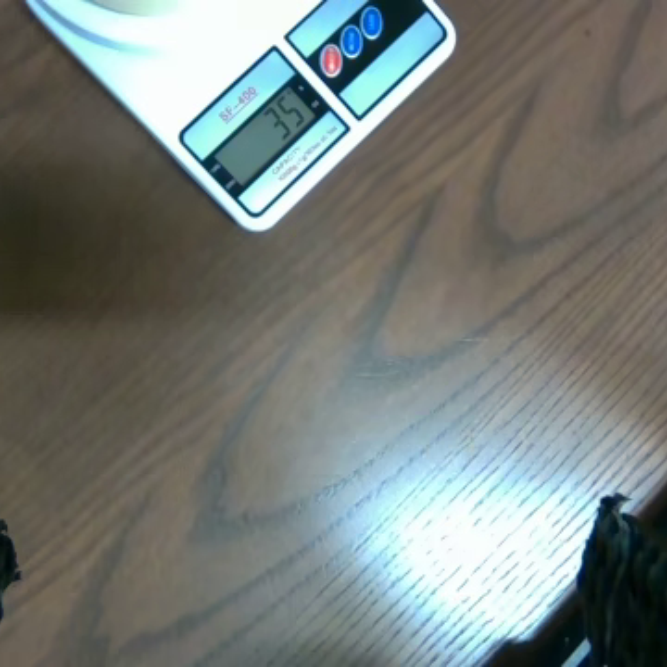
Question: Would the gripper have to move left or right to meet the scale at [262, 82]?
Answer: Left

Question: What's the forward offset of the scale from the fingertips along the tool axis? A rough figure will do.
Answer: ~25 cm

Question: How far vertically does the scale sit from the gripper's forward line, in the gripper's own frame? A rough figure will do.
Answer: Up by 5 cm

